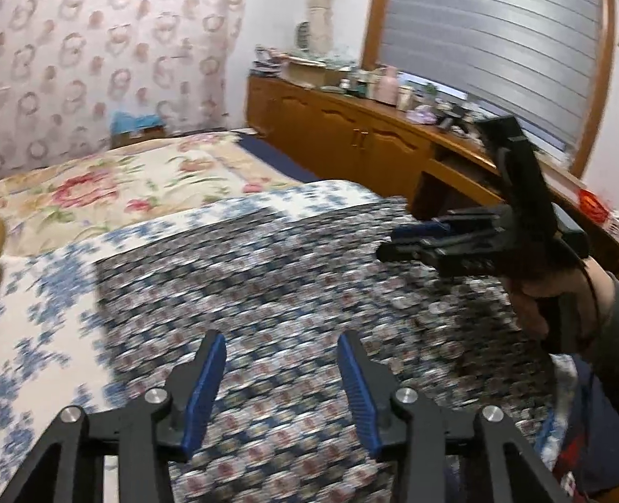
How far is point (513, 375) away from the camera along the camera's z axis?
8.63 inches

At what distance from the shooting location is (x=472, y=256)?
186 mm

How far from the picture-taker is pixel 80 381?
16.3 cm

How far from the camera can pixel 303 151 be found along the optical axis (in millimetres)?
1847

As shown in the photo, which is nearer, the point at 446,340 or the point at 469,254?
the point at 469,254

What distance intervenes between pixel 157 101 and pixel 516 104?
217.4 centimetres

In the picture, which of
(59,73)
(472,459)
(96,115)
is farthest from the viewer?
(96,115)

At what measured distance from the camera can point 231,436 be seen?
152 mm

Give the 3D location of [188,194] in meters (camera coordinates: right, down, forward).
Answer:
(-0.387, -0.186, 0.903)

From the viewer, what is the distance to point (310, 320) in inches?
9.52

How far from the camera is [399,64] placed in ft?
5.257

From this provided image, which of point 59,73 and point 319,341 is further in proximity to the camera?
point 59,73

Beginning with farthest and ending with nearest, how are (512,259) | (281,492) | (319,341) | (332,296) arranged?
(332,296) > (319,341) > (512,259) > (281,492)

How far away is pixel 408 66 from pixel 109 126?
1944 millimetres

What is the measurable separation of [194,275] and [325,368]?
0.137m

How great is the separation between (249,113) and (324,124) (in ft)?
2.727

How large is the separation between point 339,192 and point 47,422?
1.545ft

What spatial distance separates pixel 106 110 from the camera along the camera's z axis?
1.441 m

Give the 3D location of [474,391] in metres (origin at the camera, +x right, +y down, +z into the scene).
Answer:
(0.140, 0.114, 0.204)

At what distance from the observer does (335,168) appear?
5.536ft

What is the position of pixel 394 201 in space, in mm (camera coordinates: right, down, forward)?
(123, -71, 417)

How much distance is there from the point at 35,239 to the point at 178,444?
0.940 meters

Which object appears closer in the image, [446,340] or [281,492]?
[281,492]
